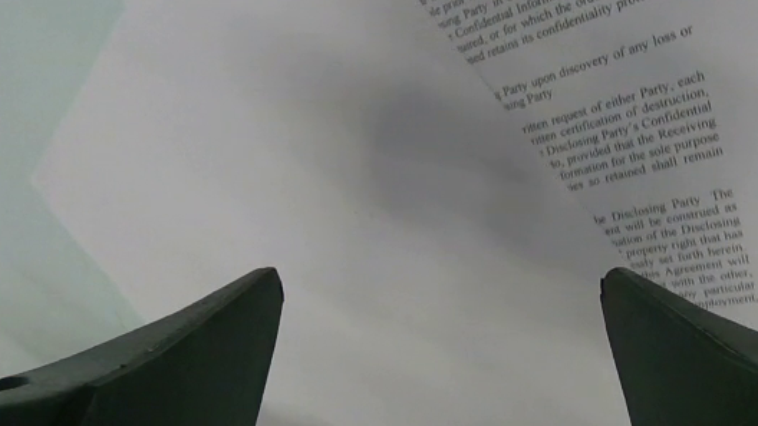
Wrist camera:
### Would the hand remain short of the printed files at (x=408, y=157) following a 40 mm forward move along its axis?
yes

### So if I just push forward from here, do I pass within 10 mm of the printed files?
no

